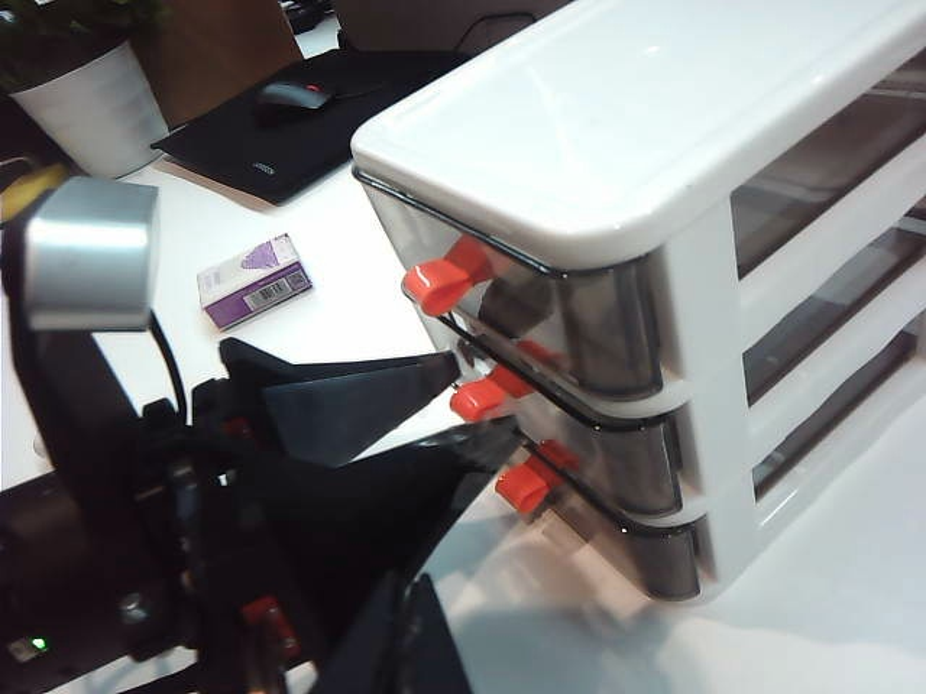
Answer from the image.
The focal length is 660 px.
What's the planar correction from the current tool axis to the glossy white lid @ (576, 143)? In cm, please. It's 3.4 centimeters right and 3.6 centimeters up.
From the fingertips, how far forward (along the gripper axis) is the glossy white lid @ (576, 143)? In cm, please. Roughly 11.4 centimeters ahead of the tips.
